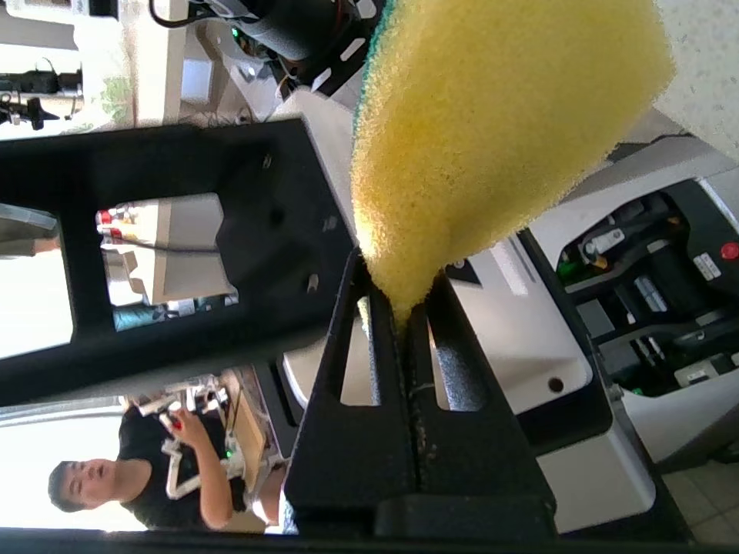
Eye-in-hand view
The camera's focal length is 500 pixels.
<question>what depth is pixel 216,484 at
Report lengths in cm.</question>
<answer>180.8 centimeters</answer>
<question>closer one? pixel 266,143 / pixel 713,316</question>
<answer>pixel 266,143</answer>
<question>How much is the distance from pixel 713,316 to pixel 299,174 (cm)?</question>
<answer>93.1 centimeters</answer>
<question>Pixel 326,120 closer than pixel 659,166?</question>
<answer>yep</answer>
